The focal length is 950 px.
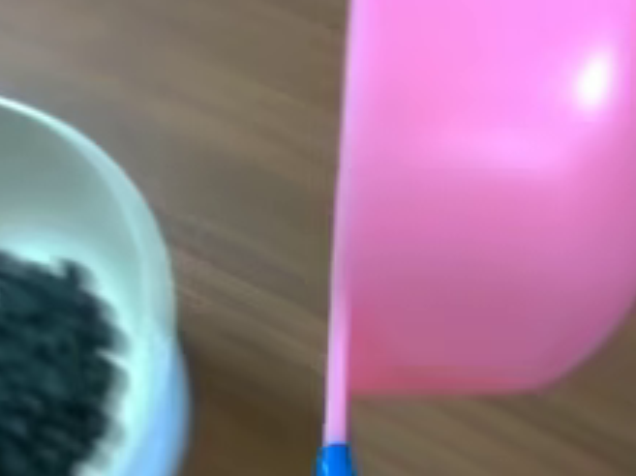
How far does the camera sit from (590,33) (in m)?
0.09

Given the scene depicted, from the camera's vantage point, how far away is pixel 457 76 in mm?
90

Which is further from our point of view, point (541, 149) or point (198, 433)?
point (198, 433)

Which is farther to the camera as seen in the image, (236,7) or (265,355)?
(236,7)

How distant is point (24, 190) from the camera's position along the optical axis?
33.5cm

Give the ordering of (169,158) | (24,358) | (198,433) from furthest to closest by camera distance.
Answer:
(169,158) > (198,433) > (24,358)

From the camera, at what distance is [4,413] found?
31.0 centimetres

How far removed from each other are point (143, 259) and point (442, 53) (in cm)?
20.3

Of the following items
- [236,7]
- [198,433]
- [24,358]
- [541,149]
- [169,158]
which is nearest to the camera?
[541,149]

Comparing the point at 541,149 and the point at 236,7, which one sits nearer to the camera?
the point at 541,149

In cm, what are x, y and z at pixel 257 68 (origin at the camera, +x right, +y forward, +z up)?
(-2.8, 44.1, 7.8)

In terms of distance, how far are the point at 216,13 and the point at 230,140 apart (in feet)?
0.24

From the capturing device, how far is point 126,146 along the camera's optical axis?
1.381 feet

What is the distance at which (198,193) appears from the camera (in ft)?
1.35

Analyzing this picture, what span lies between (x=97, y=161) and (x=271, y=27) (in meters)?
0.18

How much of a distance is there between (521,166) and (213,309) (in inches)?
11.90

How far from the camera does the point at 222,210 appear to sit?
0.41 m

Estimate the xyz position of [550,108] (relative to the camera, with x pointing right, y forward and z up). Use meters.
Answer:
(0.023, 0.091, 0.012)

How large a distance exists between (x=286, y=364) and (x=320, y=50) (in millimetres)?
155

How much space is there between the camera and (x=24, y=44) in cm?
44.8

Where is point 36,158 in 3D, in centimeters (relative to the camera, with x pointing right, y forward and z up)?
(-9.4, 31.9, 2.7)

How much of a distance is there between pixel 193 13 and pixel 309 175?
10.6 centimetres

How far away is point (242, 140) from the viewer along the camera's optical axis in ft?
1.39
